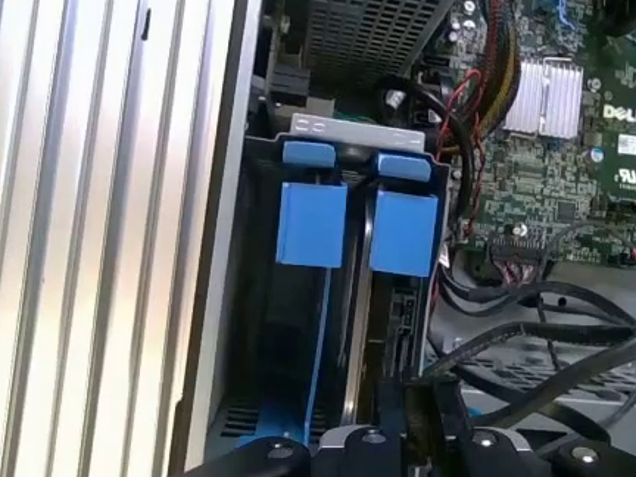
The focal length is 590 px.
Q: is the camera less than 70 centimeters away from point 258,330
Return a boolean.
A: True
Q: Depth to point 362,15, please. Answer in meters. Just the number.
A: 0.221
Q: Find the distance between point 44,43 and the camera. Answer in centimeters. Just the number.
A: 33.2
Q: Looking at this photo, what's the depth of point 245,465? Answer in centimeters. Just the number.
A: 9.9
